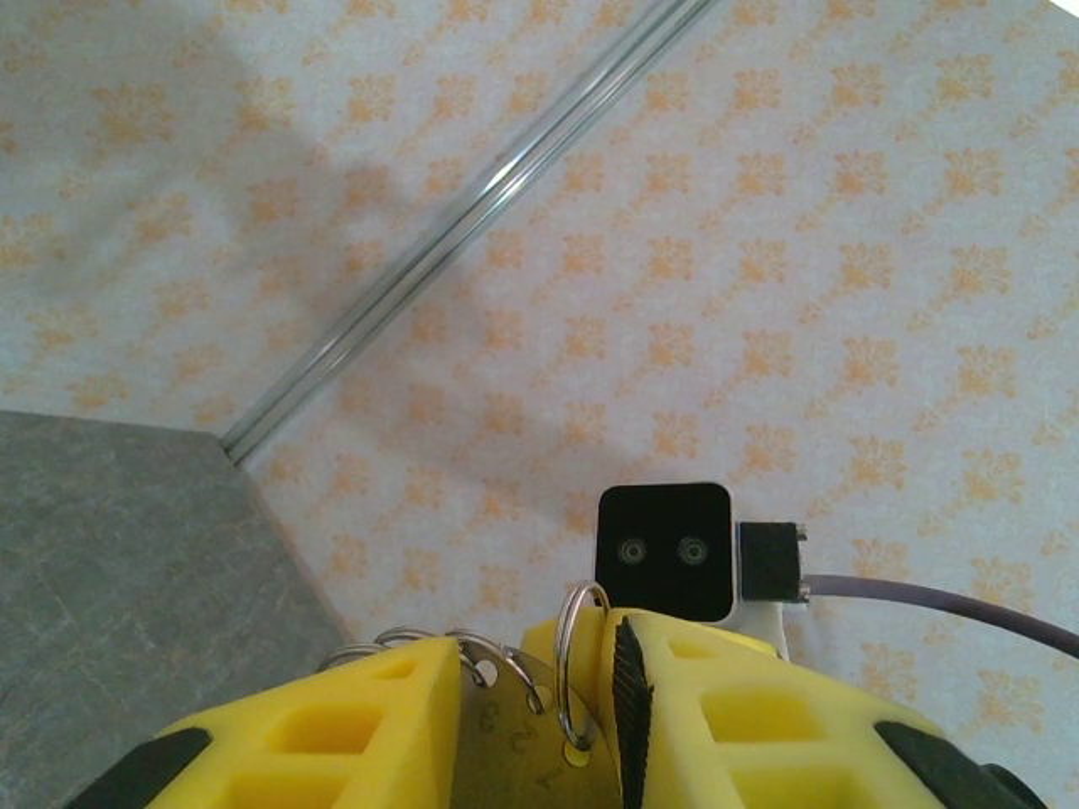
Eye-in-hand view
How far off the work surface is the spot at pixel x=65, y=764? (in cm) It's 0.0 centimeters up.
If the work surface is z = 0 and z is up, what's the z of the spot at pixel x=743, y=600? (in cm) Its height is 39.4 centimeters.
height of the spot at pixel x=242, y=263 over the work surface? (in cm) It's 21.6 centimeters up.
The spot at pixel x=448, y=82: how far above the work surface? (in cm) Its height is 47.1 centimeters.
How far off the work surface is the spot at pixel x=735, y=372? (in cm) Its height is 49.1 centimeters.
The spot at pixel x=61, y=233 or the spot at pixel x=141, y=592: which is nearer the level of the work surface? It's the spot at pixel x=141, y=592.
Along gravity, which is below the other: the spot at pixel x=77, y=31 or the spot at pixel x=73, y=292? The spot at pixel x=73, y=292 is lower.
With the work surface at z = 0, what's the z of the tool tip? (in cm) I'd estimate 37.8 centimeters.
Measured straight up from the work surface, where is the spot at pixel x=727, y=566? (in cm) It's 39.7 centimeters up.
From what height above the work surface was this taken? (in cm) It's 41.3 centimeters up.
